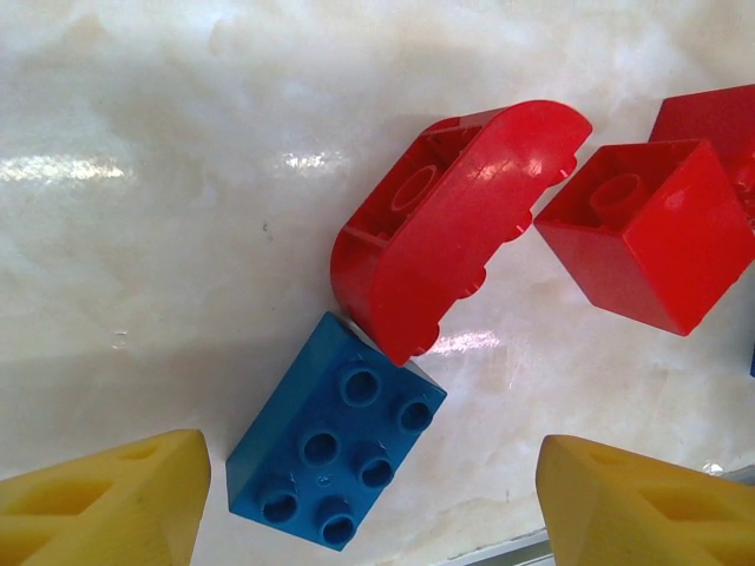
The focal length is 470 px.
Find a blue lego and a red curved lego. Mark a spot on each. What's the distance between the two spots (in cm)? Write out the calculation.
Blue lego: at (328, 441), depth ≈ 10.5 cm
Red curved lego: at (413, 250), depth ≈ 8.8 cm
Offset across the image ≈ 4.6 cm
Depth offset = 10.5 − 8.8 = 1.7 cm
Distance = √(offset across the image² + depth offset²) = √(4.6² + 1.7²) = 4.9 cm
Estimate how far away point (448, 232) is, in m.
0.089
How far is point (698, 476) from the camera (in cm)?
7.1
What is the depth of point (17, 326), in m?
0.097
